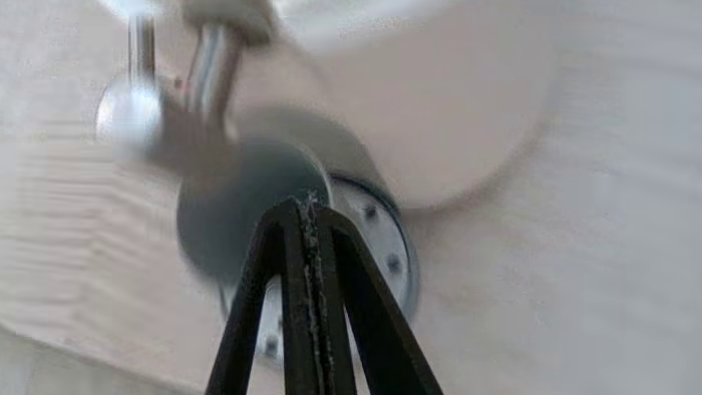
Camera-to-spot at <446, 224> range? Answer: approximately 42.9 centimetres
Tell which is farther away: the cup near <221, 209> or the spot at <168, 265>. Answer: the spot at <168, 265>
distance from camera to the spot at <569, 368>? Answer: approximately 39.2 centimetres
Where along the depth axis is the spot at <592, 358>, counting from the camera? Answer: approximately 39.2 centimetres
